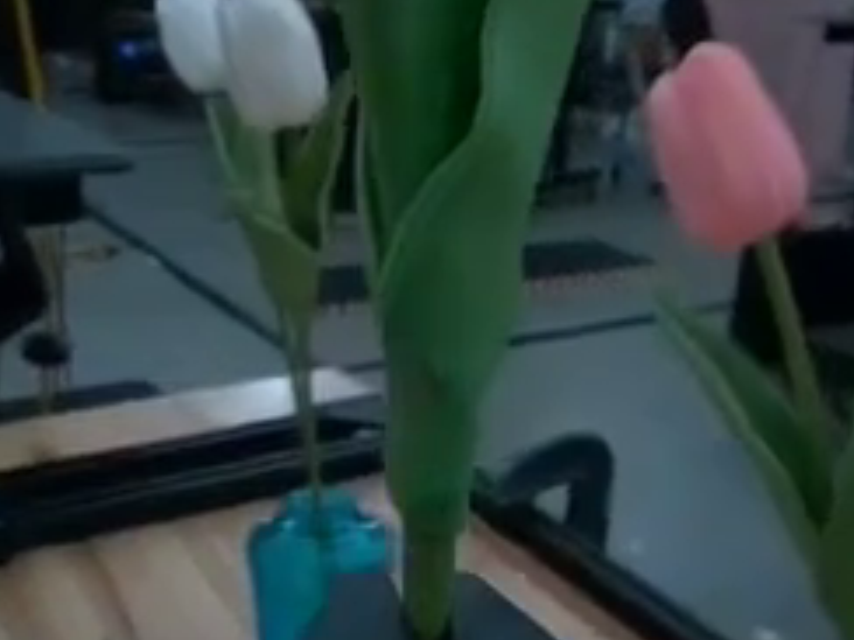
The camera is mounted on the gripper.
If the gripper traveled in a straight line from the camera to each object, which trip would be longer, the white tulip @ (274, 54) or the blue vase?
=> The blue vase.
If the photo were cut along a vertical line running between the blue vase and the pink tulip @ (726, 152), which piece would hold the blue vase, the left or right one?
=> Left.
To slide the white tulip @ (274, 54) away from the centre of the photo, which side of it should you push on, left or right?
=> Right.
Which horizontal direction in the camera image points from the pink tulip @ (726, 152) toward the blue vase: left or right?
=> Left.
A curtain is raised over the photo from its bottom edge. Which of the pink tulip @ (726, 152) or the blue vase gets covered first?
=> The blue vase.
